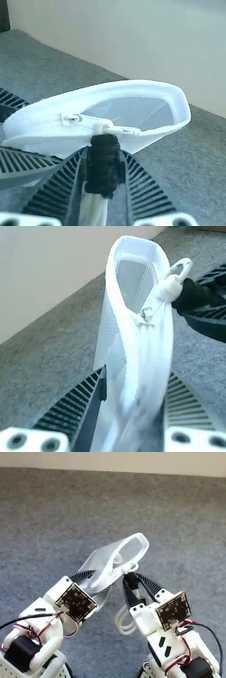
Out of the zipper slider seen at (70, 118) and the point at (224, 45), the one further from the camera is the point at (224, 45).
The segment joining the point at (209, 40) and the point at (82, 161) has a length of 43.8cm.
The point at (219, 140) sits 40.8cm from the camera.
In this image, the depth of the point at (82, 161) is roughly 11.1cm.
